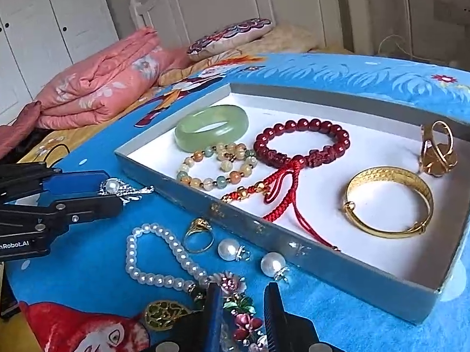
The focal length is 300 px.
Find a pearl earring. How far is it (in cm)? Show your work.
Position in the image: (229, 248)
Opposite edges: (217, 249), (247, 249)
Size in pixels = 247 - 217 = 30 px
True size ~ 1.8 cm
Depth = focal length * true size / size in pixels = 300 * 1.8 / 30 = 18.0 cm
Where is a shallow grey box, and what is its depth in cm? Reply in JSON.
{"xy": [408, 299], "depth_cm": 11.4}
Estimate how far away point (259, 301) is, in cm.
15.8
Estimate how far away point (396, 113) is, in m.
0.227
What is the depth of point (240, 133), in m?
0.285
